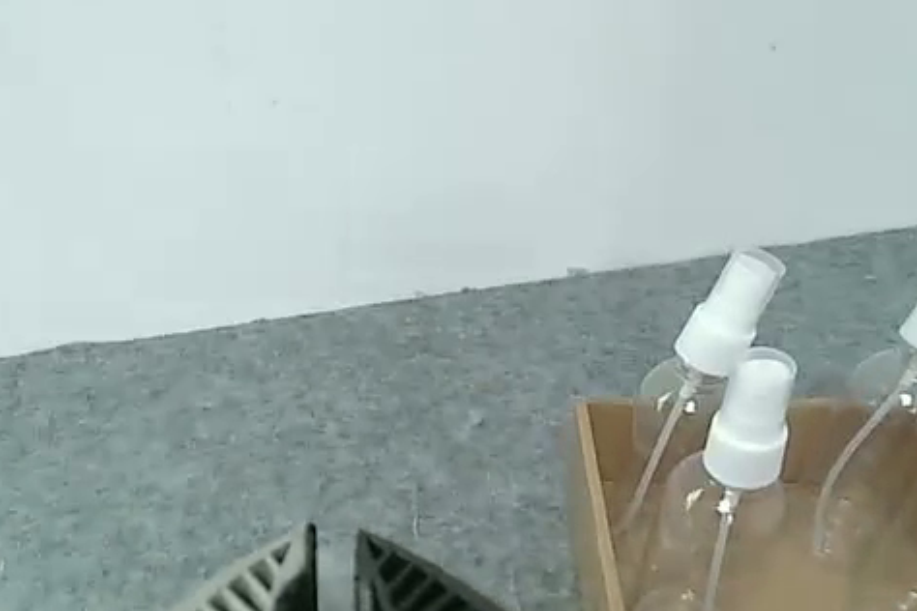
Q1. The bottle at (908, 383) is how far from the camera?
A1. 32.2 centimeters

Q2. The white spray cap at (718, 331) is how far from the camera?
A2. 29.8 centimeters

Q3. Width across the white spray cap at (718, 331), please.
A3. 1.9 centimeters

